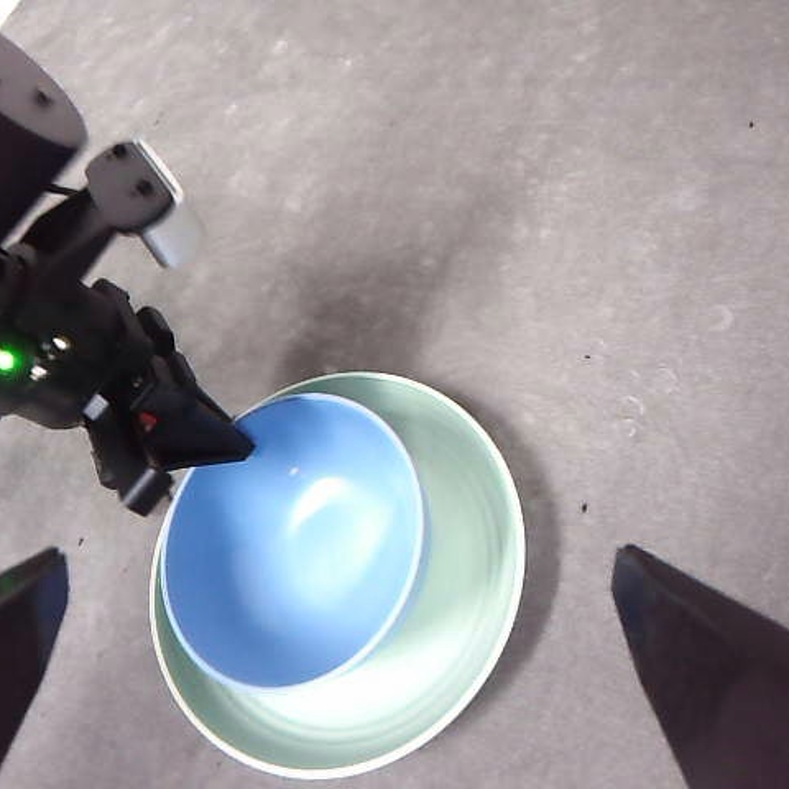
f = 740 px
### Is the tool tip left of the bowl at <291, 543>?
No.

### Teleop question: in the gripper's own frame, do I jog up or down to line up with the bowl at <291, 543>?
down

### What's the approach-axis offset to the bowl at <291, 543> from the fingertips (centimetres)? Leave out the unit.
23.0

